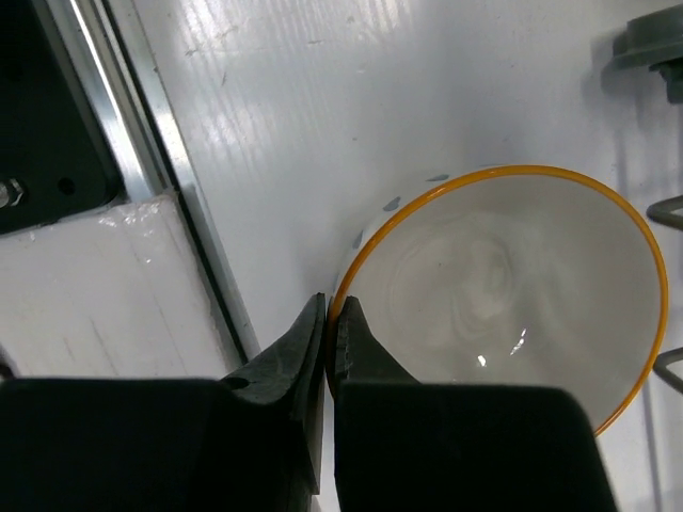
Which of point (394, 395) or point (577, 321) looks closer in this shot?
point (394, 395)

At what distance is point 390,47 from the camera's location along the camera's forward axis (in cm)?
15.3

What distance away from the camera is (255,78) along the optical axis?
15.3 cm

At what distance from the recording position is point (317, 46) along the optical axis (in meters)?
0.151

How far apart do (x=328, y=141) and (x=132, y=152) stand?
0.073 metres

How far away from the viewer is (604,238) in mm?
146

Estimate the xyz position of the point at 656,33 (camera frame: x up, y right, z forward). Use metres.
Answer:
(0.071, 0.100, 0.135)

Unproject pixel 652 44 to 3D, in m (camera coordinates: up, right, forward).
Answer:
(0.069, 0.099, 0.136)

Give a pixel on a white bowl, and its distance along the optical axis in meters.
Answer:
(502, 288), 0.173 meters

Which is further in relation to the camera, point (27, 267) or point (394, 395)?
point (27, 267)

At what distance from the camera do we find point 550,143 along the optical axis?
0.543 feet

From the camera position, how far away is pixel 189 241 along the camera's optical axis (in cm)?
16.8

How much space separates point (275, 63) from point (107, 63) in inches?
2.40

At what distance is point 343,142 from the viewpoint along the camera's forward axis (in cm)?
16.1

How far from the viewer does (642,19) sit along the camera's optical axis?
13.8 centimetres

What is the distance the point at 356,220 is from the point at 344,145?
0.030 metres

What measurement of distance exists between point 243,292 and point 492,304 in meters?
0.104

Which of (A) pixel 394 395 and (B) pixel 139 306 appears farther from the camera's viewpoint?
(B) pixel 139 306
